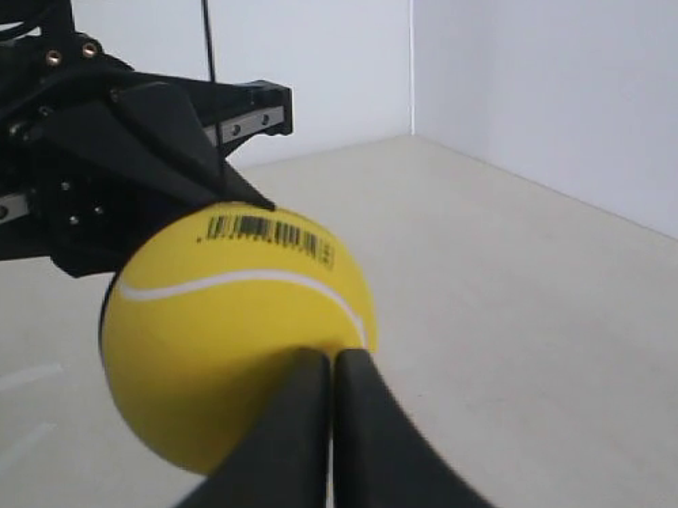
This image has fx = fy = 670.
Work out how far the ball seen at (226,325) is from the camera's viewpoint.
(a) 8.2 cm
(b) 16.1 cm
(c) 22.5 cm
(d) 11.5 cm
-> d
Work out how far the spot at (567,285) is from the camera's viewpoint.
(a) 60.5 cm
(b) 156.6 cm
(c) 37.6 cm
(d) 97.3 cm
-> a
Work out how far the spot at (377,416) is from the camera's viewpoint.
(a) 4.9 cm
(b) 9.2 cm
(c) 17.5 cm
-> b
